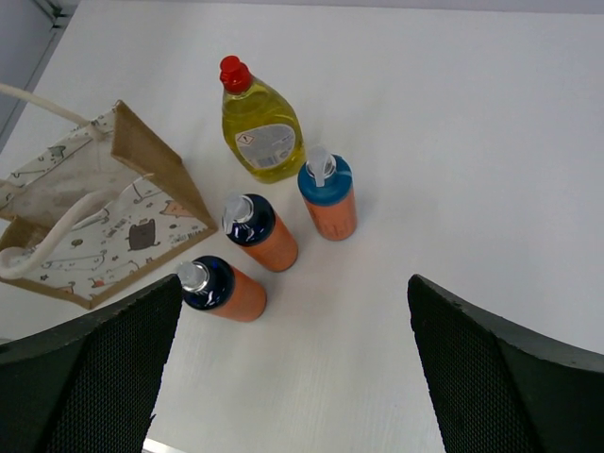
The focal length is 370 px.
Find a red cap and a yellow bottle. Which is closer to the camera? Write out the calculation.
Red cap: at (236, 77), depth ≈ 35.9 cm
Yellow bottle: at (260, 126), depth ≈ 42.4 cm
Comparison: 35.9 < 42.4
Closer to the camera: red cap
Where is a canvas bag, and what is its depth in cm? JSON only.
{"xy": [101, 209], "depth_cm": 38.2}
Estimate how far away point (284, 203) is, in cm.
52.2
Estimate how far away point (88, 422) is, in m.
0.083
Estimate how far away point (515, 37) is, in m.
0.543
